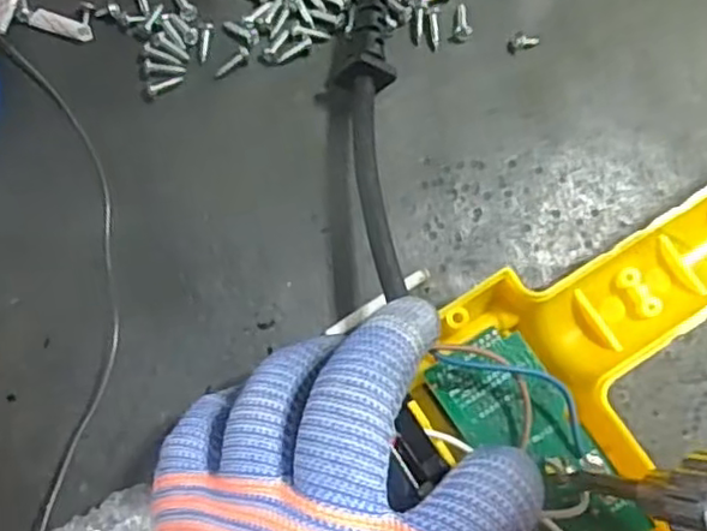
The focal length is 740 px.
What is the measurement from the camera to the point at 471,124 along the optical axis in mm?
273

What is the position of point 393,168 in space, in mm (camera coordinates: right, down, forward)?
(13, -33, 265)

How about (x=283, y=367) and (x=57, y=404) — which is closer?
(x=283, y=367)

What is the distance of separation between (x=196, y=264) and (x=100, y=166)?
0.049 metres

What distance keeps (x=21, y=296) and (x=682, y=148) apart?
237mm

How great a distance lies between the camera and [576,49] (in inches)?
11.17

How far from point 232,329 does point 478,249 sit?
9.0cm

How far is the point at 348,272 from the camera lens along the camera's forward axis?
0.832ft

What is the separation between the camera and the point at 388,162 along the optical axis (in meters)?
0.265

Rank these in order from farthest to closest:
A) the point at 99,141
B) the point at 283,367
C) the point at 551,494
the point at 99,141
the point at 551,494
the point at 283,367

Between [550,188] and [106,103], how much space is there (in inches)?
6.27

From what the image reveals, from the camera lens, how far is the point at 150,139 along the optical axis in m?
0.259

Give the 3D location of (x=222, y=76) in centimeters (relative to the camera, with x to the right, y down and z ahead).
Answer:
(-4.7, -6.7, 26.5)

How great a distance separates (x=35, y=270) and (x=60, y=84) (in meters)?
0.068

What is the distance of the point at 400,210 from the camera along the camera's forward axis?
262mm

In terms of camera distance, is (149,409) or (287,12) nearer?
(149,409)

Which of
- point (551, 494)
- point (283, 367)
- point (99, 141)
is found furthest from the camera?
point (99, 141)

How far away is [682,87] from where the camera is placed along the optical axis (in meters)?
0.285

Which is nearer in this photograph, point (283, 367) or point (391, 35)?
point (283, 367)

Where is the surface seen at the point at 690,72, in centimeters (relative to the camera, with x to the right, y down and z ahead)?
(12.0, -6.8, 28.7)

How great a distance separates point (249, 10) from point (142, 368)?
133mm

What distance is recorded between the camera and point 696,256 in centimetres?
24.8

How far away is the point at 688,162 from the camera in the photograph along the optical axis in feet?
0.905
